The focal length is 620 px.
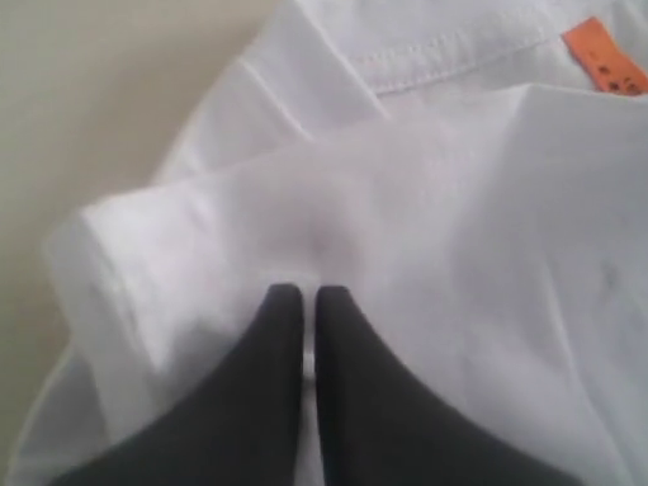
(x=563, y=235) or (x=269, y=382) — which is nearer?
(x=269, y=382)

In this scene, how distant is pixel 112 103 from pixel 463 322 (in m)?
0.095

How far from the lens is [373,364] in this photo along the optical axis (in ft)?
0.284

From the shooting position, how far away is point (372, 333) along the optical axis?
0.097 m

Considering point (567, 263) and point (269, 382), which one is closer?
point (269, 382)

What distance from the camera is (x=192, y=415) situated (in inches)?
2.90

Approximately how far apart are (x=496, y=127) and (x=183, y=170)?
0.076 m

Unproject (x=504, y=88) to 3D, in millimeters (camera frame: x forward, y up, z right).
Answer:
(161, 40, 47)

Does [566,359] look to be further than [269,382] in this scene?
Yes

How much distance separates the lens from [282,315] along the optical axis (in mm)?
103

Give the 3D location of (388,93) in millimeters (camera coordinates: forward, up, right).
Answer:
(155, 38, 16)

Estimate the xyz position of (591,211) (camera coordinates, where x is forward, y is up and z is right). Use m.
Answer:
(0.158, 0.008, 0.067)

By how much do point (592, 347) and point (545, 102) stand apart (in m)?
0.061

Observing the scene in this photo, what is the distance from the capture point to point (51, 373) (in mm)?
134

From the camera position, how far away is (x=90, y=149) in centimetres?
14.0

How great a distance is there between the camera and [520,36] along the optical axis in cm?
16.3

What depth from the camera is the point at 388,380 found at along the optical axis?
83 millimetres

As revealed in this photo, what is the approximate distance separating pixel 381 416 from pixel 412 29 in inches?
4.50

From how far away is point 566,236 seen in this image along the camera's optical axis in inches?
6.14

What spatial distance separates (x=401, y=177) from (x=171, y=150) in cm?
5.2
